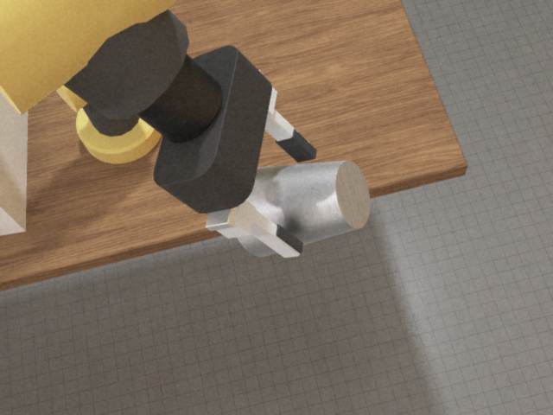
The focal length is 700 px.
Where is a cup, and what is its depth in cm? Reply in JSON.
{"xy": [309, 201], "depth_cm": 47.2}
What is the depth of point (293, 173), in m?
0.488
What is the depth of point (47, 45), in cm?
31.4
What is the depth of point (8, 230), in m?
0.918
